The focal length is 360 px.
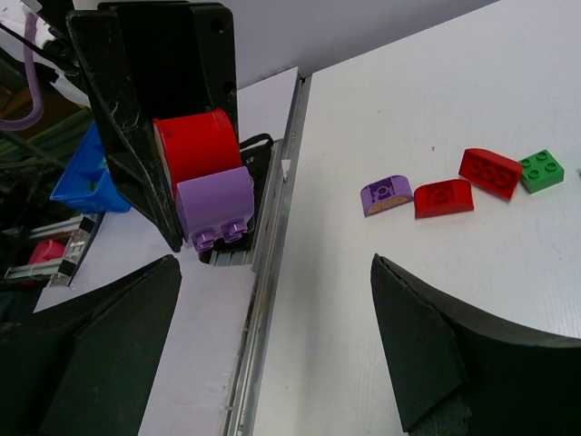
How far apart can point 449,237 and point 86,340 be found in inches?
14.92

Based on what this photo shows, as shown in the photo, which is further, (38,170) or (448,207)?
(38,170)

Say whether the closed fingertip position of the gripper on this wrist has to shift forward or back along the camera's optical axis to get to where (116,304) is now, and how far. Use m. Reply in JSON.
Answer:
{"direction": "back", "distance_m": 0.055}

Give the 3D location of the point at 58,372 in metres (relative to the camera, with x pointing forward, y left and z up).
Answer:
(0.072, 0.048, -0.031)

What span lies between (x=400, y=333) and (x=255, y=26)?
688 mm

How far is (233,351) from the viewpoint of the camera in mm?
461

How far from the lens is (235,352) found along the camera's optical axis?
0.458 metres

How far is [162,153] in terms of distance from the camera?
16.7 cm

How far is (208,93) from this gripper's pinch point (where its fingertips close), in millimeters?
109

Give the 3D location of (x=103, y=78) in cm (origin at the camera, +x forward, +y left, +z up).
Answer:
(17.4, 9.2, 7.1)

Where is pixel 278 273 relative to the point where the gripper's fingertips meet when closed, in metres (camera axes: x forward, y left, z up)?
(0.340, 0.011, -0.053)

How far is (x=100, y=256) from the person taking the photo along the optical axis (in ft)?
2.496

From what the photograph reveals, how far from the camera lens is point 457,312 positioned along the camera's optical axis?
0.285 ft

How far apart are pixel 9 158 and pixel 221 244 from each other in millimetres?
3703

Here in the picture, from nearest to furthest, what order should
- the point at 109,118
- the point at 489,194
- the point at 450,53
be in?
the point at 109,118 → the point at 489,194 → the point at 450,53

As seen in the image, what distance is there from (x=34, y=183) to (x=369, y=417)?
122.00 inches

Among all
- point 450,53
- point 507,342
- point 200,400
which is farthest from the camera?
point 450,53

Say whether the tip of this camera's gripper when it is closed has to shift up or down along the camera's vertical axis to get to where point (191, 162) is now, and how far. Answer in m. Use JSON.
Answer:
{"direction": "up", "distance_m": 0.044}

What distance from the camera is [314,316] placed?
42.8cm

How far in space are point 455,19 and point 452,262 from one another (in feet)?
1.347

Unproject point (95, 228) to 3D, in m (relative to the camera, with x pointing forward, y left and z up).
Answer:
(0.830, 0.459, -0.012)

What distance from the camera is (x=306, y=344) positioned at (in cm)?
41.6

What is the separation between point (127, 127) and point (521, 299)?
0.351 metres

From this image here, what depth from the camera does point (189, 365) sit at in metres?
0.487

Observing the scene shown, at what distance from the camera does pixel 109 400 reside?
9.2cm

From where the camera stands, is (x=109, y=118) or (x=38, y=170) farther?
(x=38, y=170)

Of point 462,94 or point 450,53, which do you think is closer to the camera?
point 462,94
